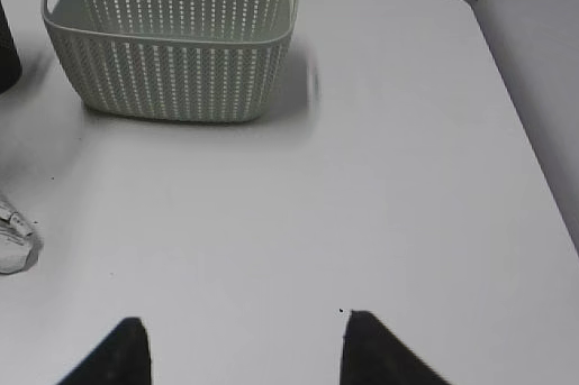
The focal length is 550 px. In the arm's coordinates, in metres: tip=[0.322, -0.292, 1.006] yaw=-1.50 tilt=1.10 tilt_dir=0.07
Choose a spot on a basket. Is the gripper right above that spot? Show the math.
Basket: pixel (174, 73)
Where the gripper would land: below the image
Offset right in the image: about -0.053 m
Offset up in the image: about 0.327 m
Image right, in the arm's axes = (cos(yaw), sin(yaw)) = (cos(-1.50), sin(-1.50)) = (0.071, -0.997)
Image up, in the arm's axes = (-sin(yaw), cos(yaw)) = (0.997, 0.071)
Move = offset right * image right + offset up * image up = -0.053 * (0.071, -0.997) + 0.327 * (0.997, 0.071) = (0.322, 0.076) m
Target = tip + move = (0.322, -0.292) + (0.322, 0.076) = (0.644, -0.216) m
Length of the move = sqrt(0.322^2 + 0.076^2) = 0.331 m
Lined up (within 0.02 m)? 0.331 >= 0.02, so no
